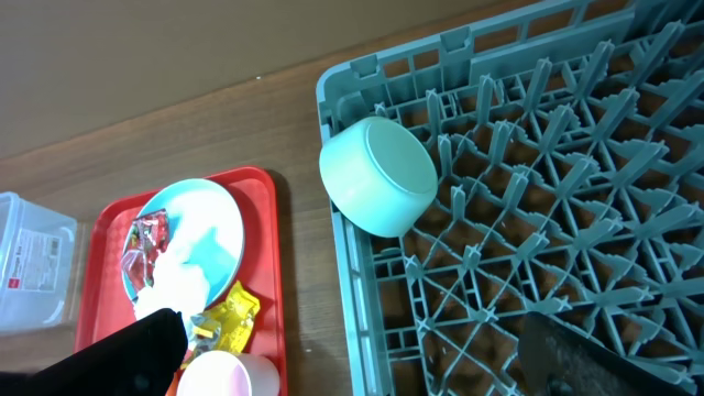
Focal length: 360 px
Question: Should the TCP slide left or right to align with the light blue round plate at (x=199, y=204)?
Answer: left

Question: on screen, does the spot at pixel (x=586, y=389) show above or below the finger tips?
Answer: below

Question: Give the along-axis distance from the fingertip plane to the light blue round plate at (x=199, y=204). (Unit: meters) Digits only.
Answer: 0.367

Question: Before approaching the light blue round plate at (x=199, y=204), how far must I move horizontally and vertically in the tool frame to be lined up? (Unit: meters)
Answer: left 0.207, then down 0.140

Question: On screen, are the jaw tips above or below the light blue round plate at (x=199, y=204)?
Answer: below

